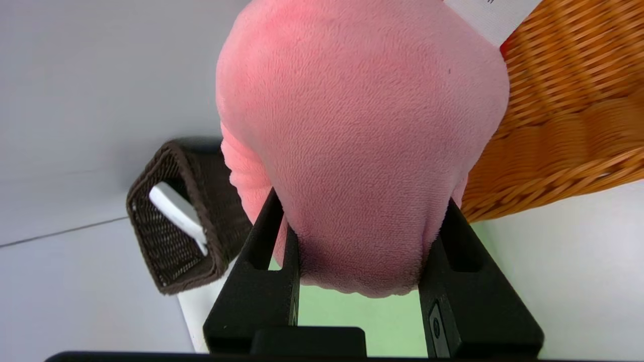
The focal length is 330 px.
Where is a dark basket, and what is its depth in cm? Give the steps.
Location: (195, 171)
Endpoints: (160, 148), (213, 280)
Size in the image = √((213 − 160)² + (280 − 148)²) = 142 px
Actual size ≈ 19.8 cm
Depth = focal length × actual size ÷ size in the image = 330 × 19.8 ÷ 142 = 46.0 cm
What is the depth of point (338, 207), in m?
0.085
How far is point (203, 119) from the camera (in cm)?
41.2
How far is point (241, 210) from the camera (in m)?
0.474
